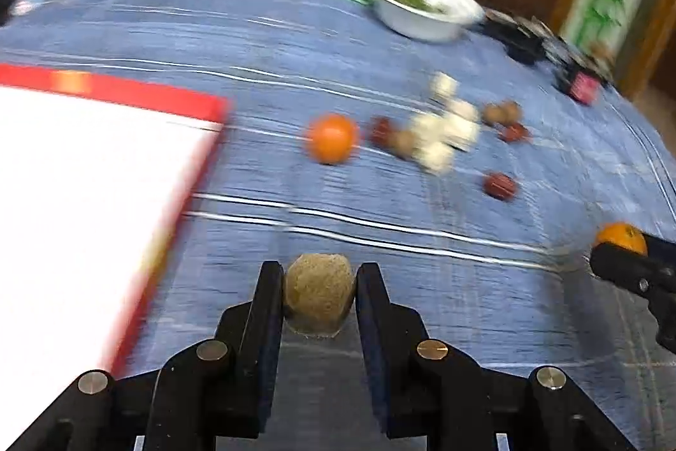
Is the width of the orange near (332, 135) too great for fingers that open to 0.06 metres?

no

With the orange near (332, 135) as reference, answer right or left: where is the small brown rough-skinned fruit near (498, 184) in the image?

right

